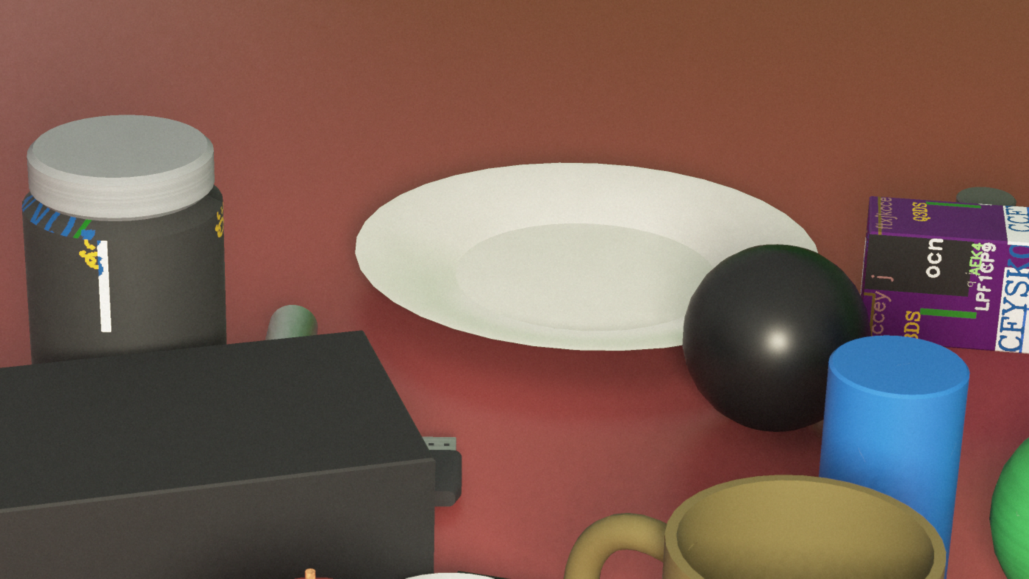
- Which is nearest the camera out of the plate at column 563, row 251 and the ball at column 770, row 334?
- The ball.
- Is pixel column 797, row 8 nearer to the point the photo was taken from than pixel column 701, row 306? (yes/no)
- No.
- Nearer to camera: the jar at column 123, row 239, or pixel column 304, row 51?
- The jar at column 123, row 239.
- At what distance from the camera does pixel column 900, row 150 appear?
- 1.129 m.
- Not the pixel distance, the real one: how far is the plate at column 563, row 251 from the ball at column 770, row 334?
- 0.184 m.
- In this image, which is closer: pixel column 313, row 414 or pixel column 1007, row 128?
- Pixel column 313, row 414.
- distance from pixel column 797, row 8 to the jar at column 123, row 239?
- 0.609 m.
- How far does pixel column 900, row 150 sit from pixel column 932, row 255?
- 0.210 m.
